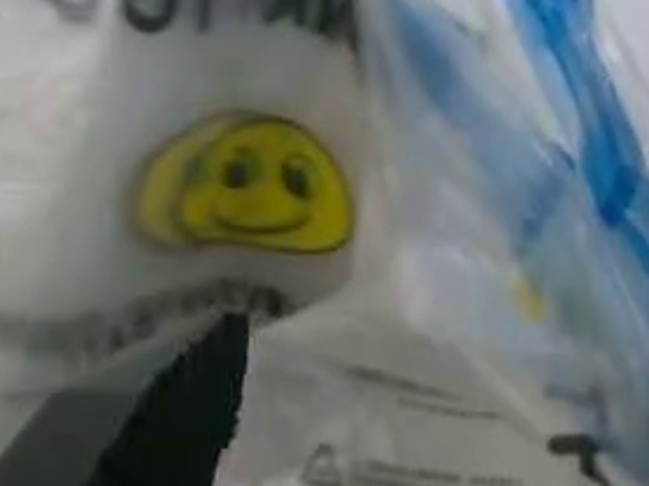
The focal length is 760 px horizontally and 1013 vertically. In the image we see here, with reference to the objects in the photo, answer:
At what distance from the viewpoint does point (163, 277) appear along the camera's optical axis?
0.402 metres

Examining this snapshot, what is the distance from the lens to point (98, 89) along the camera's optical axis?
13.72 inches

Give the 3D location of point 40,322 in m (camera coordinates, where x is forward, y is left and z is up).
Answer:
(0.372, 0.127, -0.029)

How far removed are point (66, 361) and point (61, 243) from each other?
0.155ft

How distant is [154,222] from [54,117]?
2.28 inches

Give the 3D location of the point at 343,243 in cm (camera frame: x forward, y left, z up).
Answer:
(42.6, -1.2, -0.1)

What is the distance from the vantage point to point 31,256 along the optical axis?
0.362m

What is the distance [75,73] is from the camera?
34.5 centimetres

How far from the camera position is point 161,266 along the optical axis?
39.8cm

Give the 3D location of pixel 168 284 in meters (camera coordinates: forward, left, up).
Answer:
(0.406, 0.077, -0.017)

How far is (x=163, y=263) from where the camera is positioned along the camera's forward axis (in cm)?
39.8

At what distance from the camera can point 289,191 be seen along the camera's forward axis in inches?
16.71

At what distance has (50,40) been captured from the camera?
0.341 m

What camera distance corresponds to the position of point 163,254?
1.297ft
